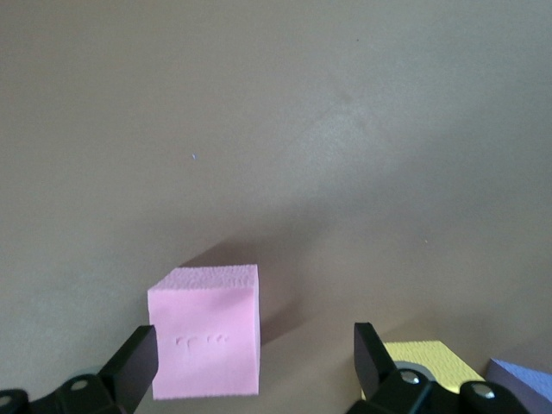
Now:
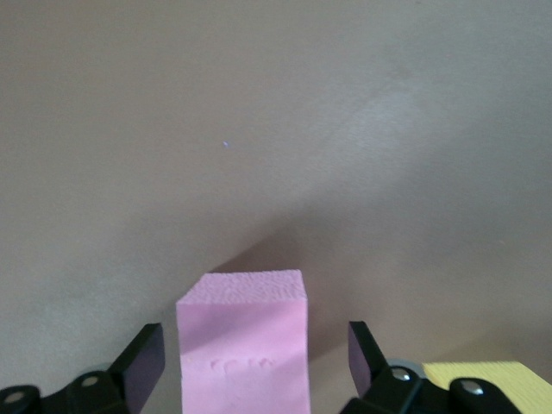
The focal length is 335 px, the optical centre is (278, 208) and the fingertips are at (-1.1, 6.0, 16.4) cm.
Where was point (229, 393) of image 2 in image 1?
[191, 365]
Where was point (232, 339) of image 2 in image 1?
[194, 320]
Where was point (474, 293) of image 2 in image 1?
[403, 284]
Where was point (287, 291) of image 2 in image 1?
[241, 281]
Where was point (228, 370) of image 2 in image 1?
[191, 345]
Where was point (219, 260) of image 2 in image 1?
[187, 257]
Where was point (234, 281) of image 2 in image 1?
[199, 274]
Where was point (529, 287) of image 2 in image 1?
[447, 279]
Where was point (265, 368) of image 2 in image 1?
[220, 343]
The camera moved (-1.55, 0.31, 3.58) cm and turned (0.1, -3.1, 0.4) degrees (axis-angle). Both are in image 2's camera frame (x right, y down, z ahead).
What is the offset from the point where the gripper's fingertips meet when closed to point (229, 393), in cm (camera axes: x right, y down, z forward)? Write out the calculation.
Match in image 1: (191, 365)
Lens distortion: small
Without the rotation = (191, 365) rotated by (-0.1, 3.1, -0.4) degrees = (211, 364)
Disparity in y = 364 - 393 = -29 px
Pixels from centre = 364 - 208 = 156 px
Depth = (focal length × move down - pixels from centre × move ahead) / disparity = (335 × 0.31 - 156 × 3.58) / (-29) = (103.85 - 558.48) / (-29) = -454.63 / (-29) = 15.7 cm
Right of the camera = (x - centre x) × depth / focal length = (229 - 278) × 15.7 / 335 = -2.3 cm
Down from the camera = (y - centre y) × depth / focal length = (393 - 208) × 15.7 / 335 = 8.7 cm
From the fingertips = (right, down, depth) - fingertips = (-2.3, 8.7, 15.7) - (-1.1, 6.0, 16.4) = (-1.2, 2.7, -0.7) cm
Is that point where the fingertips would close? no
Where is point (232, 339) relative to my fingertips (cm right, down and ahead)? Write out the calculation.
Match in image 1: (194, 320)
Lens distortion: small
Without the rotation = (194, 320) rotated by (-0.1, 3.1, -0.4) degrees = (214, 320)
Disparity in y = 320 - 339 = -19 px
Pixels from centre = 320 - 208 = 112 px
Depth = (focal length × move down - pixels from centre × move ahead) / disparity = (335 × 0.31 - 112 × 3.58) / (-19) = (103.85 - 400.96) / (-19) = -297.11 / (-19) = 15.6 cm
Right of the camera = (x - centre x) × depth / focal length = (232 - 278) × 15.6 / 335 = -2.1 cm
Down from the camera = (y - centre y) × depth / focal length = (339 - 208) × 15.6 / 335 = 6.1 cm
From the fingertips = (right, down, depth) - fingertips = (-2.1, 6.1, 15.6) - (-1.1, 6.0, 16.4) = (-1.0, 0.1, -0.8) cm
Is that point where the fingertips would close? yes
